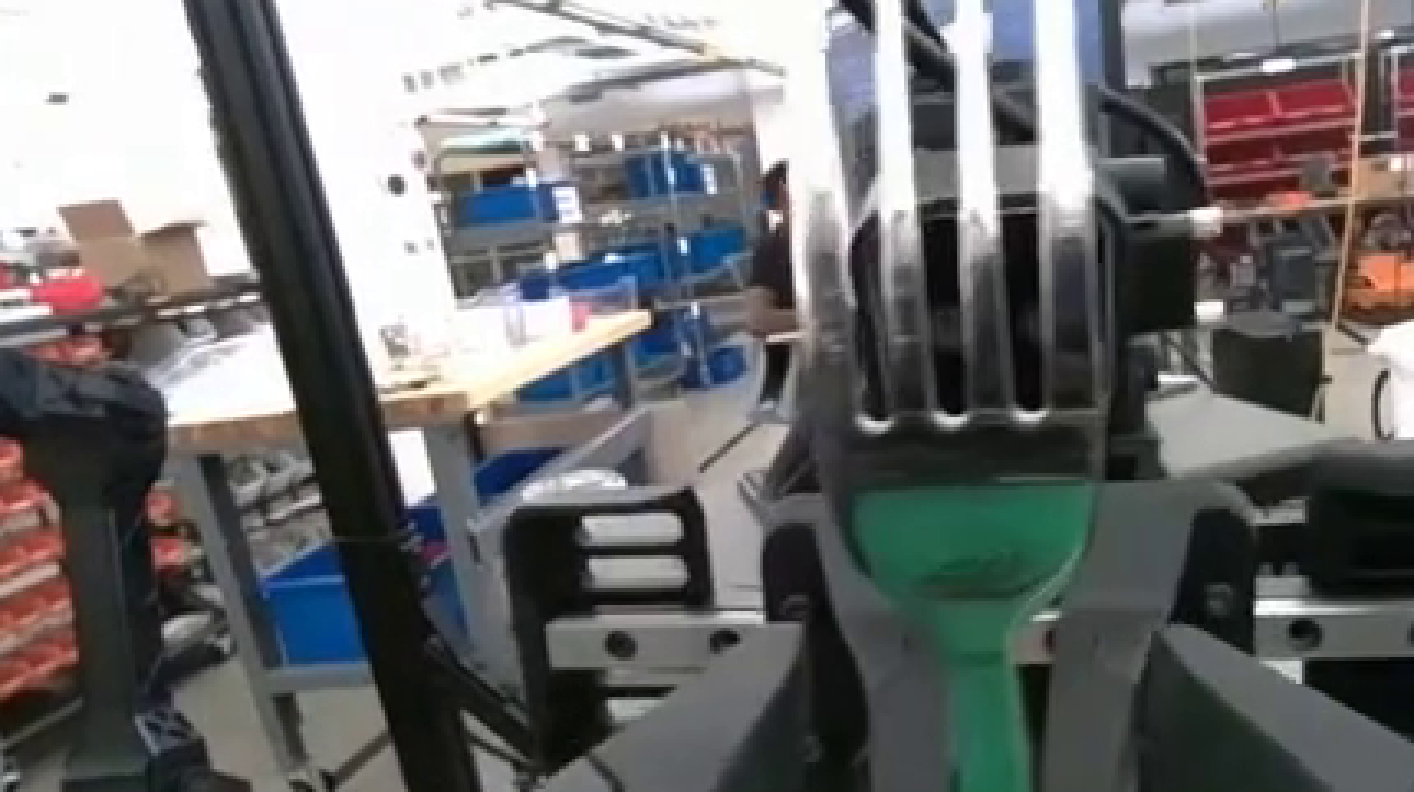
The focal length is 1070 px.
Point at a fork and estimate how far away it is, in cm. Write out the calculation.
Position in the image: (961, 484)
Endpoints: (802, 371), (1104, 350)
Size in the image = √((1104 - 802)² + (371 - 350)²) = 303 px
Physical size ≈ 2.9 cm
Depth = focal length · physical size / size in the image = 1070 · 2.9 / 303 = 10.2 cm
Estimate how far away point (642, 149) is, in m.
5.267
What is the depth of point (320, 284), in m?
0.569
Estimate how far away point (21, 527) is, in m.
2.893
